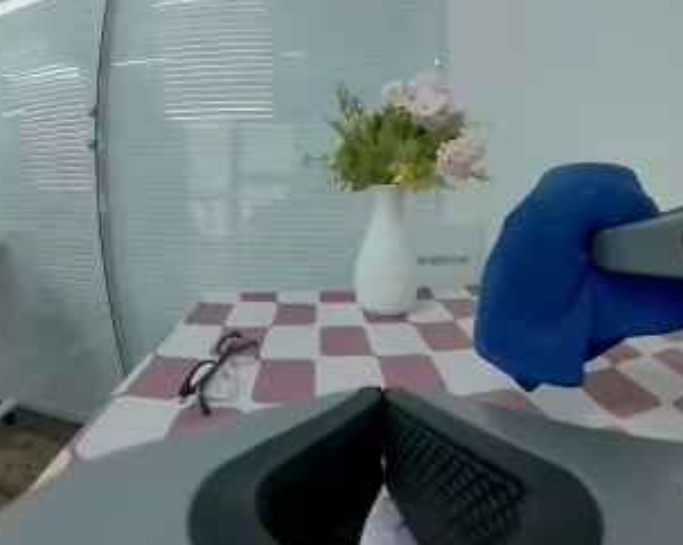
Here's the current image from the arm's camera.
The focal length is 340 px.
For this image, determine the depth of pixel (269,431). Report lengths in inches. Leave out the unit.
3.3
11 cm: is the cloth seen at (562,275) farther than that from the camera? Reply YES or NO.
YES
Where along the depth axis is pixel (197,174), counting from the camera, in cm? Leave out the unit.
96.7
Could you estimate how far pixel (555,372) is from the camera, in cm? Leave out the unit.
18.0
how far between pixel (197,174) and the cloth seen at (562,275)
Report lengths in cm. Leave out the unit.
101.7
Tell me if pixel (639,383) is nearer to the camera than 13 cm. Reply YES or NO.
NO
